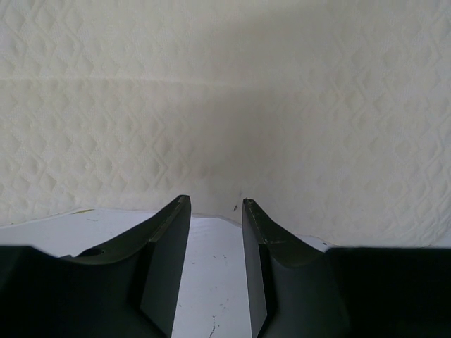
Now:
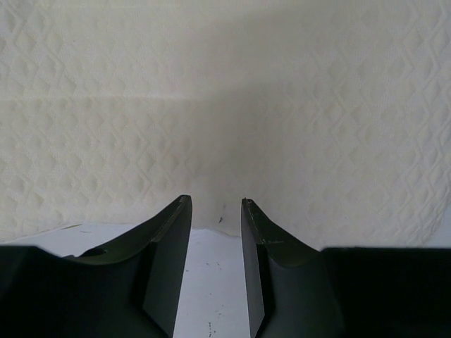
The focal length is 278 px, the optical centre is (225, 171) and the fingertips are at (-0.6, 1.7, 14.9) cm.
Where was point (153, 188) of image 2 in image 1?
[168, 173]
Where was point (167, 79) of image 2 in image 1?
[186, 62]
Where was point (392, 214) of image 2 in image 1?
[409, 207]
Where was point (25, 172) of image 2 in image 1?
[38, 152]
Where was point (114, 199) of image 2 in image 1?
[128, 184]
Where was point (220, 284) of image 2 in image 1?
[225, 277]
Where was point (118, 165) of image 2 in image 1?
[133, 149]
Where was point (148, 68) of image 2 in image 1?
[168, 51]
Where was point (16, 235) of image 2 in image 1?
[26, 218]
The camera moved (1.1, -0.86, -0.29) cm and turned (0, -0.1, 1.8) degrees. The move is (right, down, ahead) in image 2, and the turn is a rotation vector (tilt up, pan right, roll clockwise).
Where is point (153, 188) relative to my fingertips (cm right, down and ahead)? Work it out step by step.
Same point in image 1: (168, 173)
Lens distortion: small
Without the rotation = (168, 173) rotated by (0, 0.1, -1.8) degrees = (169, 175)
Disparity in x = 169 - 153 = 16 px
Pixels from centre = 169 - 225 = -56 px
Depth = (focal length * move right - pixels from centre * move ahead) / disparity = (278 * 1.1 - (-56) * (-0.29)) / 16 = (305.8 - 16.24) / 16 = 289.56 / 16 = 18.1 cm
Right of the camera = (x - centre x) * depth / focal length = (153 - 225) * 18.1 / 278 = -4.7 cm
Down from the camera = (y - centre y) * depth / focal length = (188 - 171) * 18.1 / 278 = 1.1 cm
From the fingertips = (right, down, depth) - fingertips = (-4.7, 1.1, 18.1) - (-0.6, 1.7, 14.9) = (-4.1, -0.6, 3.2) cm
Between the fingers? no
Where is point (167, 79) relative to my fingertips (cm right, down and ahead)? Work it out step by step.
Same point in image 1: (186, 62)
Lens distortion: small
Without the rotation = (186, 62) rotated by (0, 0.1, -1.8) degrees = (183, 63)
Disparity in x = 183 - 167 = 16 px
Pixels from centre = 183 - 225 = -42 px
Depth = (focal length * move right - pixels from centre * move ahead) / disparity = (278 * 1.1 - (-42) * (-0.29)) / 16 = (305.8 - 12.18) / 16 = 293.62 / 16 = 18.4 cm
Right of the camera = (x - centre x) * depth / focal length = (167 - 225) * 18.4 / 278 = -3.8 cm
Down from the camera = (y - centre y) * depth / focal length = (79 - 171) * 18.4 / 278 = -6.1 cm
From the fingertips = (right, down, depth) - fingertips = (-3.8, -6.1, 18.4) - (-0.6, 1.7, 14.9) = (-3.2, -7.8, 3.5) cm
Between the fingers? no
